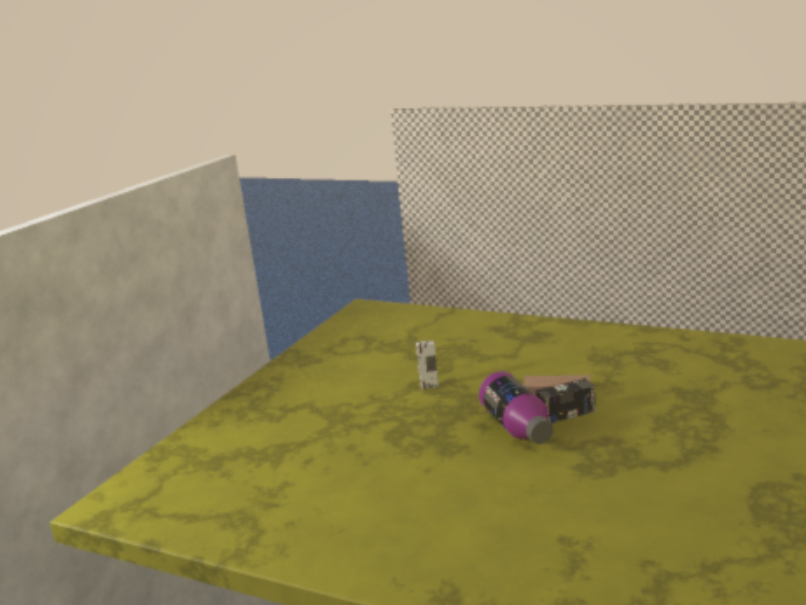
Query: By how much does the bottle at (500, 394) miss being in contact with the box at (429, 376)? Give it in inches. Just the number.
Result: 4.1
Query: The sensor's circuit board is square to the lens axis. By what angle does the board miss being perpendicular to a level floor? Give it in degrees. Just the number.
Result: 21
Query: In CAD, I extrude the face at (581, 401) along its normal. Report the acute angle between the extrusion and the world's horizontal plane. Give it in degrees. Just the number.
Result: 0
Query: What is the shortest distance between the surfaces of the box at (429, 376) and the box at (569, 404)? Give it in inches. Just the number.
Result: 6.4
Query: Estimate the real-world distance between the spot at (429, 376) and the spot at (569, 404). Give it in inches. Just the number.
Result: 8.3
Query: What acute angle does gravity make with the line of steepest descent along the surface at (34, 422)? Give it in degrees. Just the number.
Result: 0
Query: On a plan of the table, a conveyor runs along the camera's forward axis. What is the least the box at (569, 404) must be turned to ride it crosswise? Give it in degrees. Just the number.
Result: 17
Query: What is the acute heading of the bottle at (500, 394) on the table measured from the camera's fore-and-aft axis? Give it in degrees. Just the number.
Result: 17
